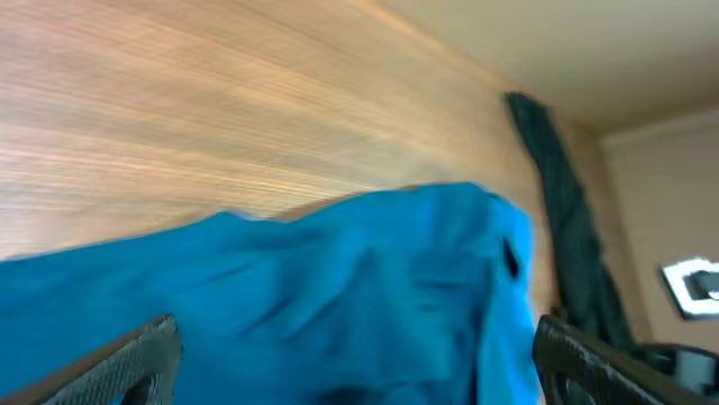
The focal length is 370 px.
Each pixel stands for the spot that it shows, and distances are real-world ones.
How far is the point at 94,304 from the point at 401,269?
207 mm

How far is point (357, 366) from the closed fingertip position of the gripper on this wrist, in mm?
162

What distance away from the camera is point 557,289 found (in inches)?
20.36

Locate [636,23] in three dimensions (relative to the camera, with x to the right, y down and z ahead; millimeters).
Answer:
(365, -239, 478)

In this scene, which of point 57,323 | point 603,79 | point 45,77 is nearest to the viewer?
point 57,323

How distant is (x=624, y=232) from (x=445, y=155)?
0.569 metres

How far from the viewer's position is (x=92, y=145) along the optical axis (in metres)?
0.217

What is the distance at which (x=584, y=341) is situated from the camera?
0.250ft

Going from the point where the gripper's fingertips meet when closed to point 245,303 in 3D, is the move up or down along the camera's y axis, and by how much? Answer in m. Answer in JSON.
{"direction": "down", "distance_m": 0.029}

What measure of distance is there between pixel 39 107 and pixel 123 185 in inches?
2.35

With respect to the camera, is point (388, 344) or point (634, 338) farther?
point (634, 338)

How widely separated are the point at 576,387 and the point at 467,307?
25.1 cm

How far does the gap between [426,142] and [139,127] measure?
0.937ft

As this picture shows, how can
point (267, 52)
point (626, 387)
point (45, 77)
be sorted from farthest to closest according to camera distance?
1. point (267, 52)
2. point (45, 77)
3. point (626, 387)

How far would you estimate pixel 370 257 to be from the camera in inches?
11.31

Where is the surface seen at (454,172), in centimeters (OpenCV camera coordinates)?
(11.2, -3.7, 43.7)

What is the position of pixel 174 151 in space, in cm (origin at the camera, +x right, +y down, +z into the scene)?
(-12.6, -3.5, 24.6)

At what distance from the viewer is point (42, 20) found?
21.8 cm

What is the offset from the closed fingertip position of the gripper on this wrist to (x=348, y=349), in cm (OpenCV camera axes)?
(-0.7, 6.4, 14.8)

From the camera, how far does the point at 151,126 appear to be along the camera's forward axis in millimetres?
240

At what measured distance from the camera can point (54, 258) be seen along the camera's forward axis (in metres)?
0.191

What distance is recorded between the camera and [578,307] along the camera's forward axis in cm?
49.8

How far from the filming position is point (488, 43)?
506mm

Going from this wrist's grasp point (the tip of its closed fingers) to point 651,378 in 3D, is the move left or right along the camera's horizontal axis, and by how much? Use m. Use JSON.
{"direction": "right", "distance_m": 0.051}

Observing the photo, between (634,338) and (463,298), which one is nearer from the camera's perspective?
(463,298)

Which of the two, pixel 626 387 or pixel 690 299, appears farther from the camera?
pixel 690 299

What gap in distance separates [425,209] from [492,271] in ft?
0.279
